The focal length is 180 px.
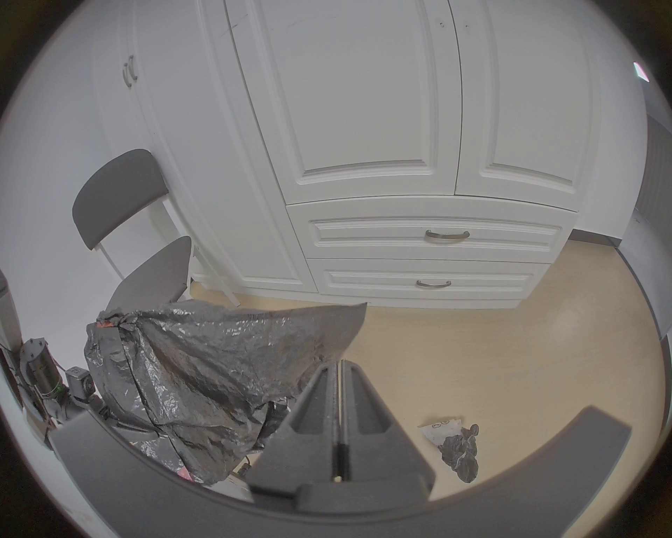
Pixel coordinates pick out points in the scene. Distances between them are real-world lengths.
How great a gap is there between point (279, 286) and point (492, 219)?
743 millimetres

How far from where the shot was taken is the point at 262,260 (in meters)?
0.623

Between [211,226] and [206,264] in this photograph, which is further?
[206,264]

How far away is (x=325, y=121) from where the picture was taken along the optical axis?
11.21 inches

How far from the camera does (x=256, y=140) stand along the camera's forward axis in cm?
32.8

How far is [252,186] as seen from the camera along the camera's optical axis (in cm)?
41.8

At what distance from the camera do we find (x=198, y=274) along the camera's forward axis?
83.3cm

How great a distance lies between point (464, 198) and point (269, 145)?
1.445 ft

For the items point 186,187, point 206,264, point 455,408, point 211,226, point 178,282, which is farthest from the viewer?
point 206,264

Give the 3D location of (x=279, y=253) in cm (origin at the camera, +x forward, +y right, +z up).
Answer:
(58.0, -18.7, 5.4)

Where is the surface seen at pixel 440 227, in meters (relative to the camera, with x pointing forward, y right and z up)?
(0.388, 0.250, 0.101)

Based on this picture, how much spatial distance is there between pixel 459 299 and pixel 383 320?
0.287 metres

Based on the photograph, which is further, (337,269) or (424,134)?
(337,269)

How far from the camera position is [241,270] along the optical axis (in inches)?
27.82

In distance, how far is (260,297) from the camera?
84.1cm

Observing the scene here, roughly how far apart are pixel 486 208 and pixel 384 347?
0.504 metres

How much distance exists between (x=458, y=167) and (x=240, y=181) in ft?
1.676

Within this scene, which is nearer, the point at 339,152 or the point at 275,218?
the point at 339,152

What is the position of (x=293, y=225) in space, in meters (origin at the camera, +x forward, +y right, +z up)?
(0.482, -0.117, 0.122)

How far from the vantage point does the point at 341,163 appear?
0.343 meters

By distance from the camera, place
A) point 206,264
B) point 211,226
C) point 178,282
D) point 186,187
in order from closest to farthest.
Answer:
point 178,282, point 186,187, point 211,226, point 206,264

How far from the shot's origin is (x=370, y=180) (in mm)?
356

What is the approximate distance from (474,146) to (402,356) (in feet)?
1.953
